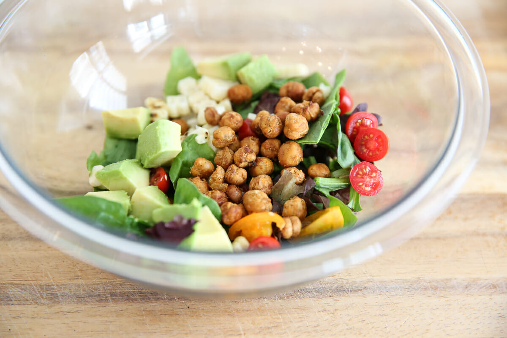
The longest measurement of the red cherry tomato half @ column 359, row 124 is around 20mm.
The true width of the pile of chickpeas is 80mm.
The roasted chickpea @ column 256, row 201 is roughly 12mm across.
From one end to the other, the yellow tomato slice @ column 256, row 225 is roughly 29mm.
